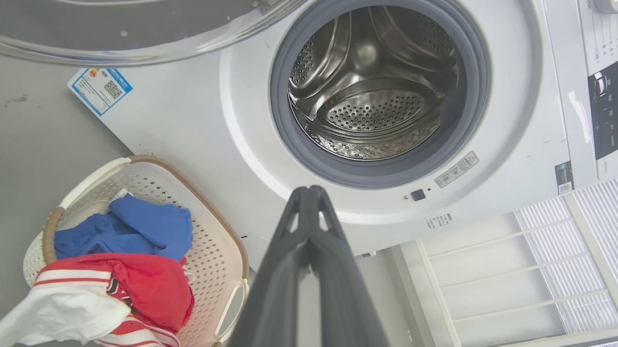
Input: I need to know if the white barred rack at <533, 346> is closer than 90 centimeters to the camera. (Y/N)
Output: N
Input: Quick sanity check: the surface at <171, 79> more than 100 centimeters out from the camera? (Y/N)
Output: N
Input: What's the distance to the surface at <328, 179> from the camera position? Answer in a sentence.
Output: Seen from the camera, the surface at <328, 179> lies at a depth of 54.8 centimeters.
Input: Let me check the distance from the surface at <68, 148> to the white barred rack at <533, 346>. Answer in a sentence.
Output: The 3D distance between the surface at <68, 148> and the white barred rack at <533, 346> comes to 216.7 centimeters.
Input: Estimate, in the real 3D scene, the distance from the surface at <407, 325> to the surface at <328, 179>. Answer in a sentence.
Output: Going straight from the surface at <407, 325> to the surface at <328, 179> covers 156.2 centimeters.
